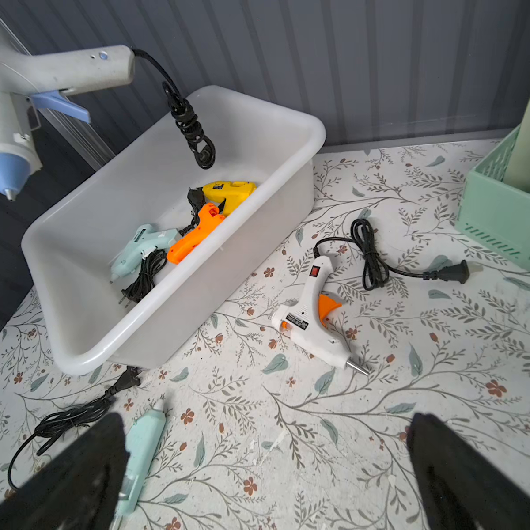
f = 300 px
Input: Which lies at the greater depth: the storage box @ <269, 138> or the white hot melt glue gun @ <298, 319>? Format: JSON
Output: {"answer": "storage box"}
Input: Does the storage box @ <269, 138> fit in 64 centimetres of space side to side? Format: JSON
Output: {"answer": true}
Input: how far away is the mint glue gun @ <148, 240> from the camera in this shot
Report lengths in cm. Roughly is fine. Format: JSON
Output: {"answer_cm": 52}
